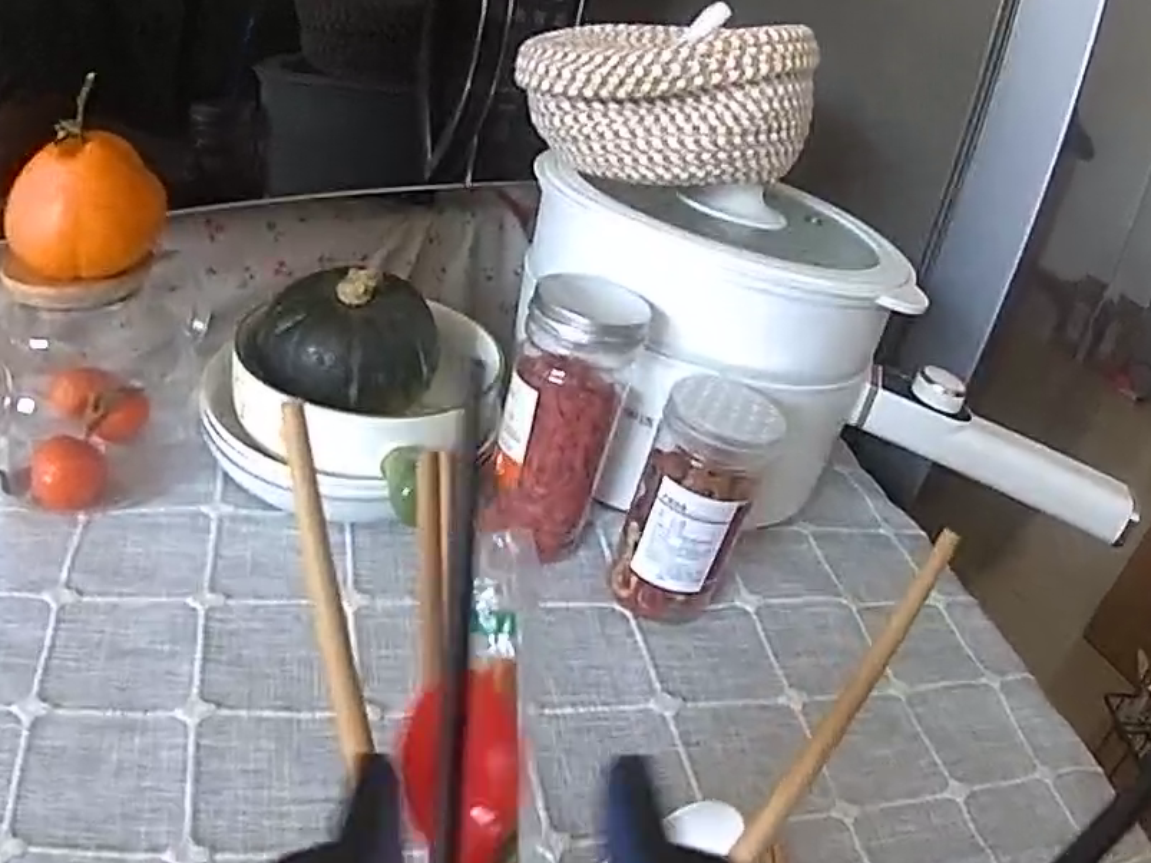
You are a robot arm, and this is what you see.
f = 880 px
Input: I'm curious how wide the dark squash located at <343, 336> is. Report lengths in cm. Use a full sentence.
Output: A grasp on the dark squash located at <343, 336> requires a jaw opening of about 10 cm.
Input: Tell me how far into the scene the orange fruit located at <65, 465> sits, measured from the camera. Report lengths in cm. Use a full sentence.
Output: Relative to the camera, the orange fruit located at <65, 465> sits at a depth of 42 cm.
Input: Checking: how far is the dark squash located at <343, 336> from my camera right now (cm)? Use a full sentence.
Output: The depth of the dark squash located at <343, 336> is 44 cm.
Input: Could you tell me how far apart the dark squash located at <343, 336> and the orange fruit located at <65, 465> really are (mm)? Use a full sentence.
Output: A string stretched from the dark squash located at <343, 336> to the orange fruit located at <65, 465> would measure 162 mm.
